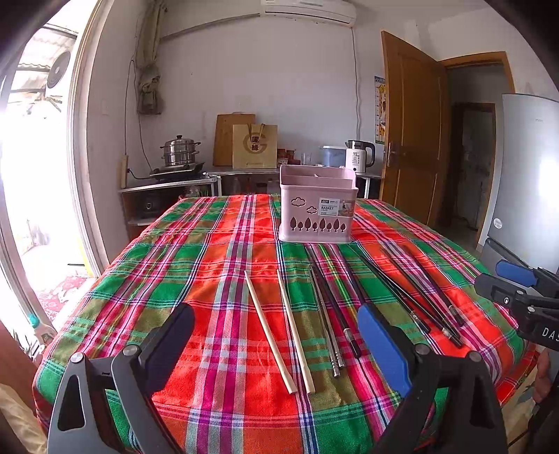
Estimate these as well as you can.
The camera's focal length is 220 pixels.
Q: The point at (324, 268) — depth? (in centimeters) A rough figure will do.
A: 33 cm
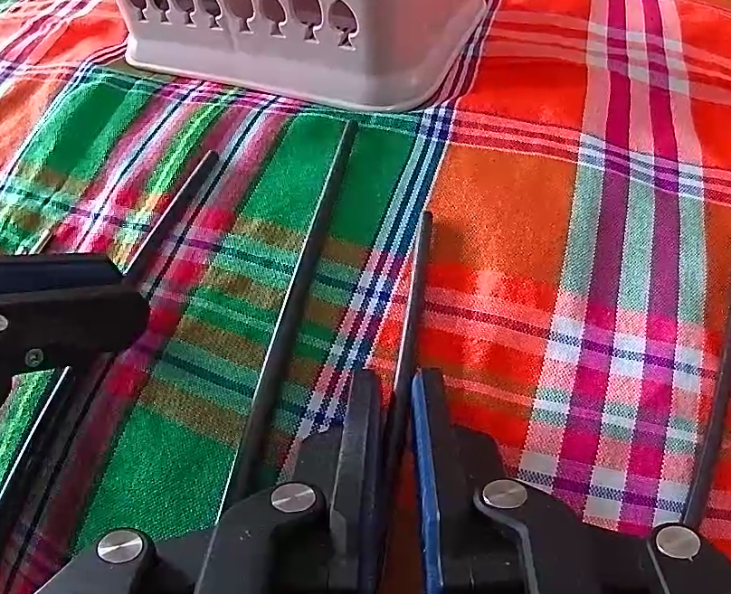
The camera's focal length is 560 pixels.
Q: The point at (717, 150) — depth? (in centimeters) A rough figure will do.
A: 16 cm
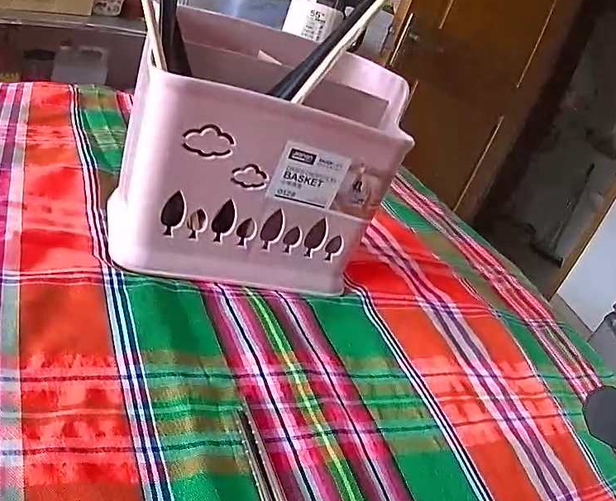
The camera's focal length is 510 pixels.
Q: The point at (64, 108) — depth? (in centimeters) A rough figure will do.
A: 46 cm
